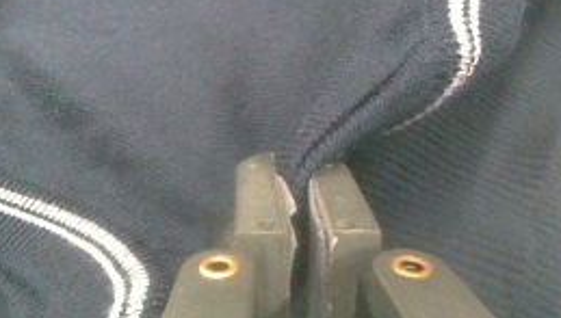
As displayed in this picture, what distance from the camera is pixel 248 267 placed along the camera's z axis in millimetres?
73

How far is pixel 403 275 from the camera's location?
7.2 centimetres

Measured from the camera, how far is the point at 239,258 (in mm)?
74

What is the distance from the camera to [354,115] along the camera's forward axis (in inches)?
4.71

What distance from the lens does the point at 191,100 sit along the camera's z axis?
172 millimetres

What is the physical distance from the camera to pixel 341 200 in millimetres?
91

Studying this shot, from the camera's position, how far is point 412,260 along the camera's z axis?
75 millimetres

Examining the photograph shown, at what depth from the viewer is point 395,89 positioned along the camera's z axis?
4.78 inches

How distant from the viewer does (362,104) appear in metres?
0.121
